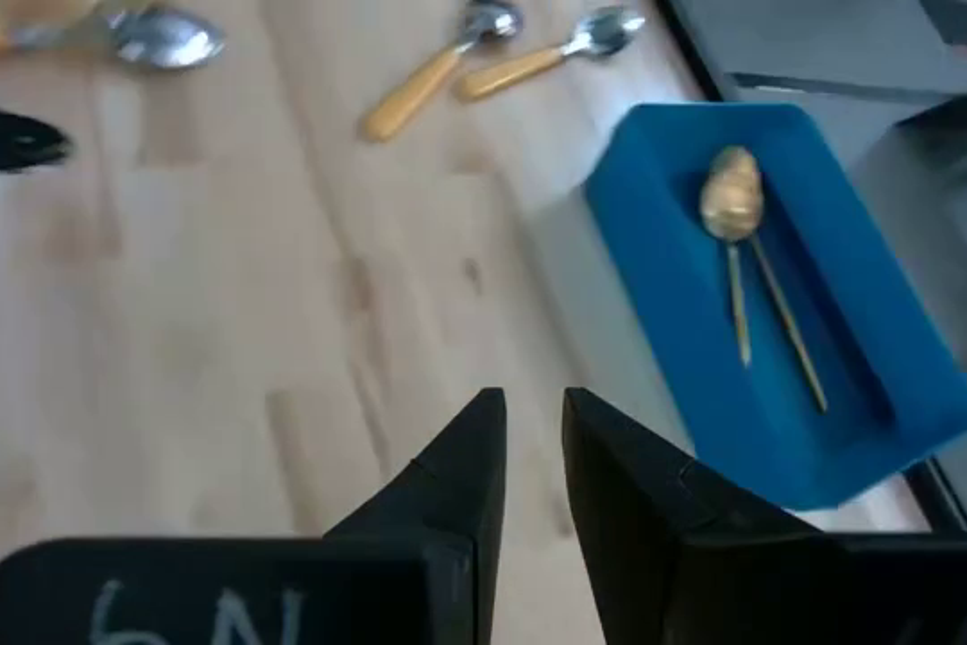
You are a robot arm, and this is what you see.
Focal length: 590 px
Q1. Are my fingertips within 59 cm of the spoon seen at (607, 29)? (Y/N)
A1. Y

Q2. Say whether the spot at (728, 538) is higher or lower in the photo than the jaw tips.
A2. lower

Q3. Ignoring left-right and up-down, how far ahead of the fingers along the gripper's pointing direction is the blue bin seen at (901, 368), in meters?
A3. 0.274

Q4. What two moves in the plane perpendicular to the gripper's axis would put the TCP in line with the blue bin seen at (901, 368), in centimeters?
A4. right: 27.8 / down: 12.1

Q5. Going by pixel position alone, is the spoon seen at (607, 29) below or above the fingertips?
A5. above

